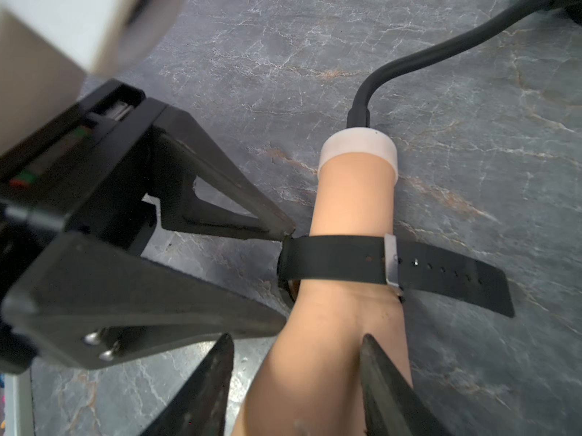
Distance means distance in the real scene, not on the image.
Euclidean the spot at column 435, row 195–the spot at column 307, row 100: 14.1 cm.
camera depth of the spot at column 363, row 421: 8.6 cm.
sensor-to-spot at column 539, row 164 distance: 14.6 cm.
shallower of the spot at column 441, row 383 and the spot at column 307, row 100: The spot at column 441, row 383.
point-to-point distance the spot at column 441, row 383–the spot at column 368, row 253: 7.4 cm.
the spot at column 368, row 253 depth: 10.1 cm.
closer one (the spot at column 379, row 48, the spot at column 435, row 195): The spot at column 435, row 195.
